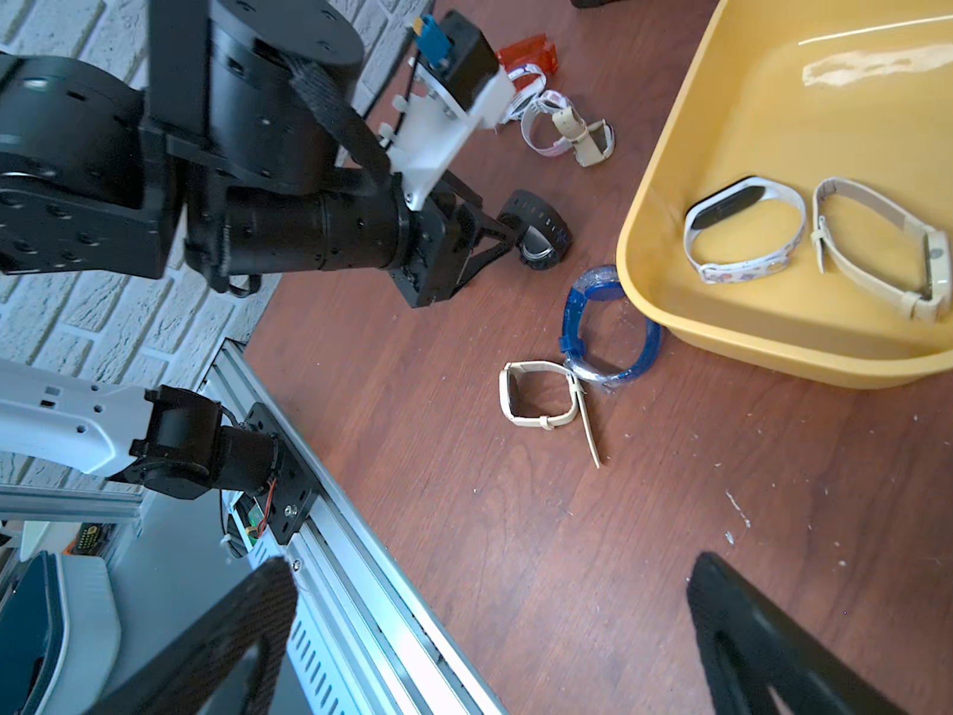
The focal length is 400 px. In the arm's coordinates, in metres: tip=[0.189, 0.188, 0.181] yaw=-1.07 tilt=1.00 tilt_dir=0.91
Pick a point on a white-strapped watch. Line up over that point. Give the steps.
White-strapped watch: at (924, 304)
Going straight down, the gripper lands at: (662, 561)
Error right in the picture ≈ 0.141 m
Error up in the picture ≈ 0.108 m
Picture right, in the arm's axes = (cos(yaw), sin(yaw)) = (cos(-1.07), sin(-1.07)) = (0.480, -0.877)
Picture up, in the arm's axes = (-sin(yaw), cos(yaw)) = (0.877, 0.480)
Move = error right × picture right + error up × picture up = 0.141 × (0.480, -0.877) + 0.108 × (0.877, 0.480) = (0.162, -0.072) m
New position = tip + move = (0.189, 0.188) + (0.162, -0.072) = (0.351, 0.116) m
Distance to move = √(0.162² + (-0.072)²) = 0.177 m
Lined up before moving (within 0.02 m)? 0.177 ≥ 0.02, so no
